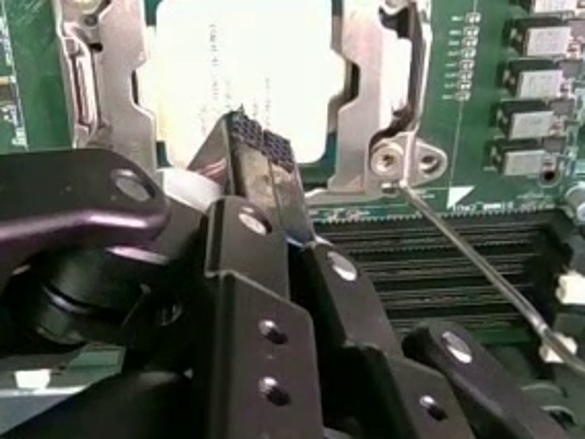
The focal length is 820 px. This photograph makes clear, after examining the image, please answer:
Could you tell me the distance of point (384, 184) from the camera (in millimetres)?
212

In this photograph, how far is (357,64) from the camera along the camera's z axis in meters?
0.184

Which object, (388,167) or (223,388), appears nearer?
(223,388)

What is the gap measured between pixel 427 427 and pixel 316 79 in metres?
0.109

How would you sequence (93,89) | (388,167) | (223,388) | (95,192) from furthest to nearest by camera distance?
(388,167) → (93,89) → (95,192) → (223,388)

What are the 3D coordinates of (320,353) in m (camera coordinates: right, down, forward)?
(0.003, 0.018, 0.113)

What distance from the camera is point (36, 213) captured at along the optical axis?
0.096m

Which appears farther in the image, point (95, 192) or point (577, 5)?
point (577, 5)

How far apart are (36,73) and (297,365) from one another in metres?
0.122

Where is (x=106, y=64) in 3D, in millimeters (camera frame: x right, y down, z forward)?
(-42, -35, 180)

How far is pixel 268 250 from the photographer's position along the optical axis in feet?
0.389

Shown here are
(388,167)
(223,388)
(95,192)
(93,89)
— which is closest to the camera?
(223,388)

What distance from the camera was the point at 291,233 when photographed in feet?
0.439

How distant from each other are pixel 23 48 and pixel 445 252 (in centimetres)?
12.2

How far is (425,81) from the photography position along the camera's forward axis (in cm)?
19.1

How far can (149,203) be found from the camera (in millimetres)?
112

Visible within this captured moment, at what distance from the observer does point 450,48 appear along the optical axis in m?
0.197

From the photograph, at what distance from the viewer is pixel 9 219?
9.2 centimetres

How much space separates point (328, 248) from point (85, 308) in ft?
0.139

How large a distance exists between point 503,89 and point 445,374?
4.21 inches

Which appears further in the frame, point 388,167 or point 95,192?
point 388,167

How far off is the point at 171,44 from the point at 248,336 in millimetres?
103

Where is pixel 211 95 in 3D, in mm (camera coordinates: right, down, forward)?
(-19, -28, 186)
